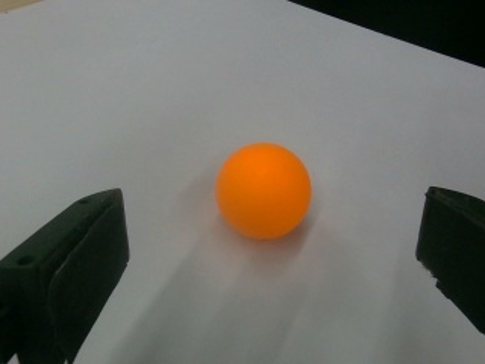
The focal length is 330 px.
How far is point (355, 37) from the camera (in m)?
0.291
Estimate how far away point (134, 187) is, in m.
0.158
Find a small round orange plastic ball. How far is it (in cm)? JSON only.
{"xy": [262, 188], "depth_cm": 12.3}
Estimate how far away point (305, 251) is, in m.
0.146
